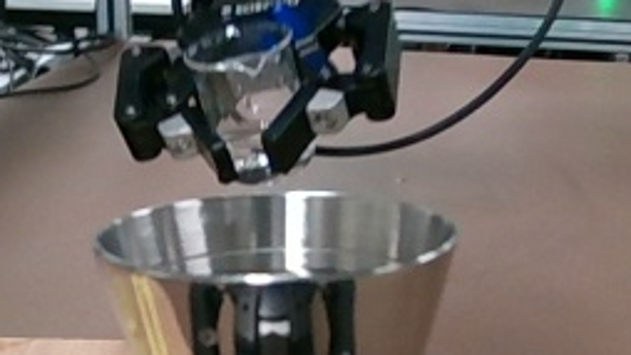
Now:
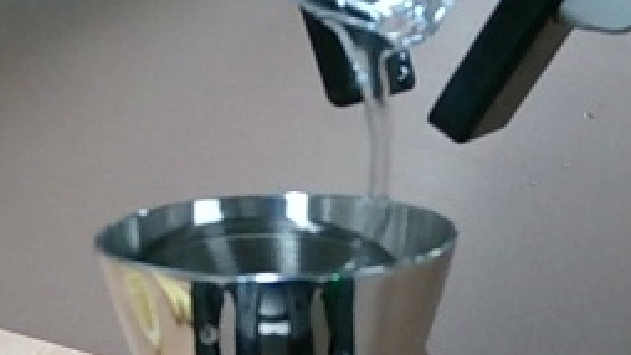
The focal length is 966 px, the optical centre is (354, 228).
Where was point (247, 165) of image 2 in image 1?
hidden
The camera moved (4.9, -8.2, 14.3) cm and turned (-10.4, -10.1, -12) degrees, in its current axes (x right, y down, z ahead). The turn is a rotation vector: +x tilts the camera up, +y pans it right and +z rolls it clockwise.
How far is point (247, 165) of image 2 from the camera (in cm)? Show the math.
Same point in image 1: hidden, so can't triangulate
Estimated depth ~ 45.8 cm
